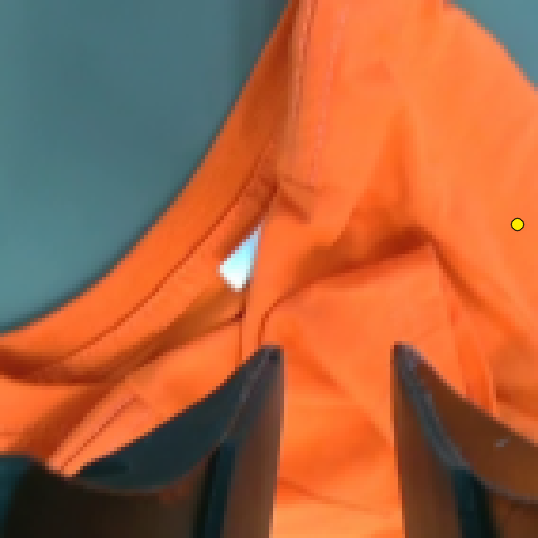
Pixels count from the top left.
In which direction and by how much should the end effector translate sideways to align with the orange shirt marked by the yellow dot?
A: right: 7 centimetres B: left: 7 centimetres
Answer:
A
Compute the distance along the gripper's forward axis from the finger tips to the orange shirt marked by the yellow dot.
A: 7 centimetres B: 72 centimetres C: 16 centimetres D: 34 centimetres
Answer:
A
